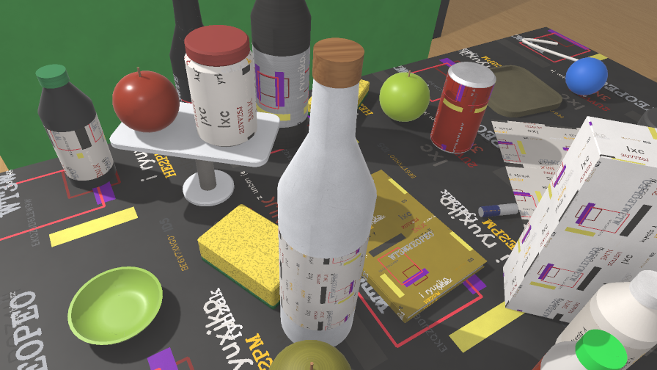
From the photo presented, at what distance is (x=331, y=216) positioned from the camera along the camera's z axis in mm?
311

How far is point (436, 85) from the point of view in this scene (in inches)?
32.40

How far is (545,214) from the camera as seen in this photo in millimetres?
430

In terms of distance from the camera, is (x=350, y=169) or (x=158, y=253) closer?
(x=350, y=169)

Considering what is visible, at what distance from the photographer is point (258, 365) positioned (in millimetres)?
429

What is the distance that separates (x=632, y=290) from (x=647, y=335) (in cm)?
3.8

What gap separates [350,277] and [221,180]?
0.29 metres

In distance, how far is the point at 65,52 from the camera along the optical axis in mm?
873

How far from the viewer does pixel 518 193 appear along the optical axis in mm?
625

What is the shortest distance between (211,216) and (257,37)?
0.23m

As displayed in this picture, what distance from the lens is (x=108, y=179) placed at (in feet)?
1.94

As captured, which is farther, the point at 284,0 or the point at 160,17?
the point at 160,17

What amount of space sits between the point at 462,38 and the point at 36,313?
7.641 ft

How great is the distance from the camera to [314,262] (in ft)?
1.13

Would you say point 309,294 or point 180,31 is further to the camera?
point 180,31

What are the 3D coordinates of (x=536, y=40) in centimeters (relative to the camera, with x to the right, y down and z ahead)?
(45.5, -31.7, 97.8)

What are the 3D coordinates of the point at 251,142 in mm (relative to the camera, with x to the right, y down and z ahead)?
(-88, -48, 510)
